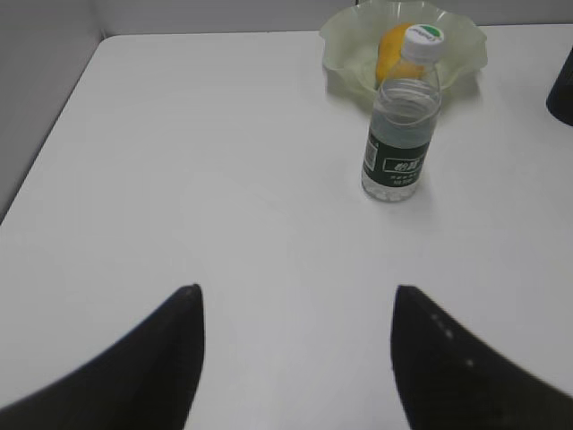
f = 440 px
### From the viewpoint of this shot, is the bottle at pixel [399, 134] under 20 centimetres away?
No.

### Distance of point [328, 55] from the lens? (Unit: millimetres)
Maybe 554 millimetres.

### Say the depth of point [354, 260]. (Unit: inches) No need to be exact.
About 16 inches.

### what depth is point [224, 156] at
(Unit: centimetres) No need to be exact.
Around 50 centimetres.

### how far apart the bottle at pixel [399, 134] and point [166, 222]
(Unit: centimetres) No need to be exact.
It's about 24 centimetres.

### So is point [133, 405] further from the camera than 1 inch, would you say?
Yes.

